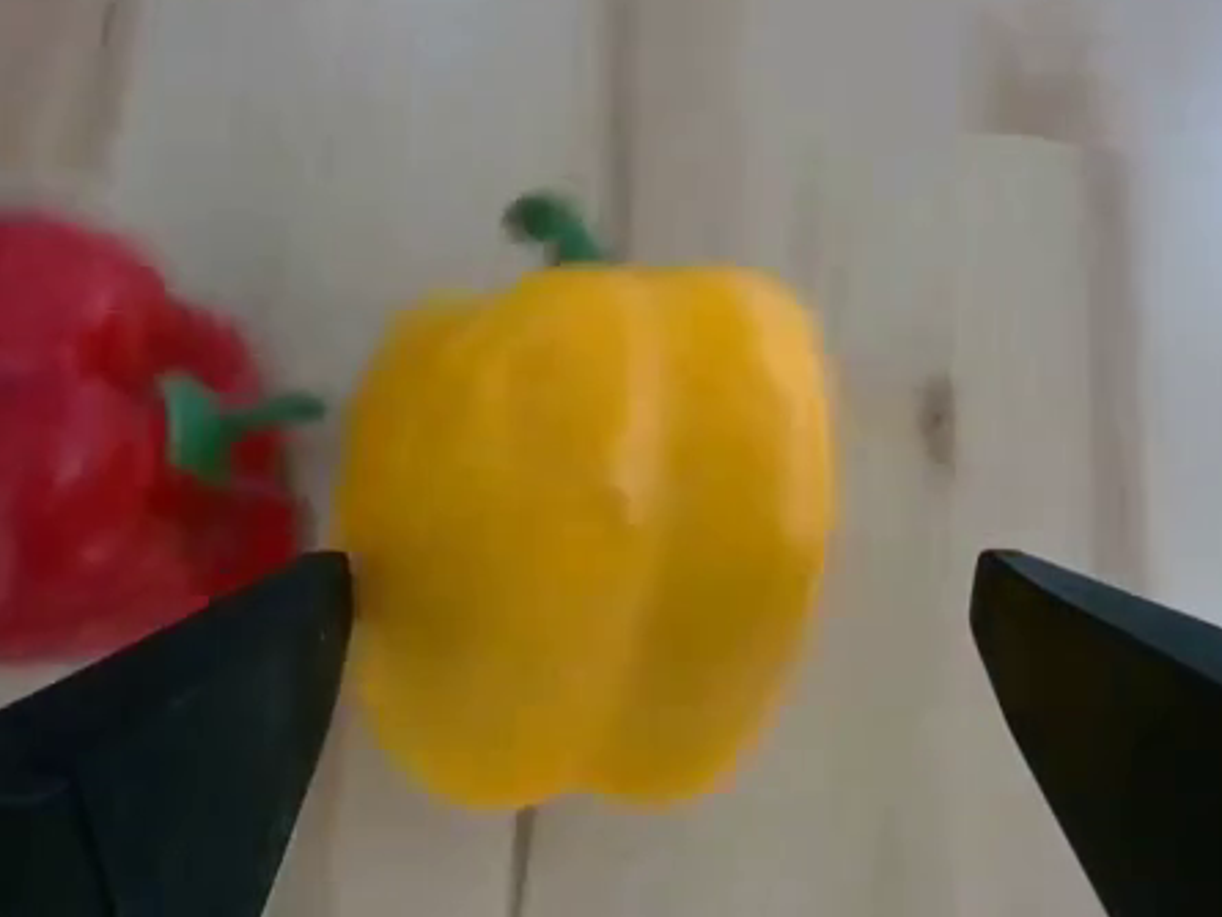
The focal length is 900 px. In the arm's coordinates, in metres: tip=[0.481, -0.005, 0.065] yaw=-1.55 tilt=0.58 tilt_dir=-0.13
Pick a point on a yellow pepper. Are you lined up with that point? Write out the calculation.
Yellow pepper: pixel (589, 564)
Going straight down, the gripper lands at: (685, 608)
Offset right in the image ~ -0.012 m
Offset up in the image ~ 0.004 m
Image right, in the arm's axes = (cos(yaw), sin(yaw)) = (cos(-1.55), sin(-1.55)) = (0.021, -1.000)
Image up, in the arm's axes = (-sin(yaw), cos(yaw)) = (1.000, 0.021)
Move = offset right * image right + offset up * image up = -0.012 * (0.021, -1.000) + 0.004 * (1.000, 0.021) = (0.004, 0.012) m
Target = tip + move = (0.481, -0.005) + (0.004, 0.012) = (0.485, 0.007) m
Distance to move = sqrt(0.004**2 + 0.012**2) = 0.013 m
Lined up (within 0.02 m)? 0.013 < 0.02, so yes
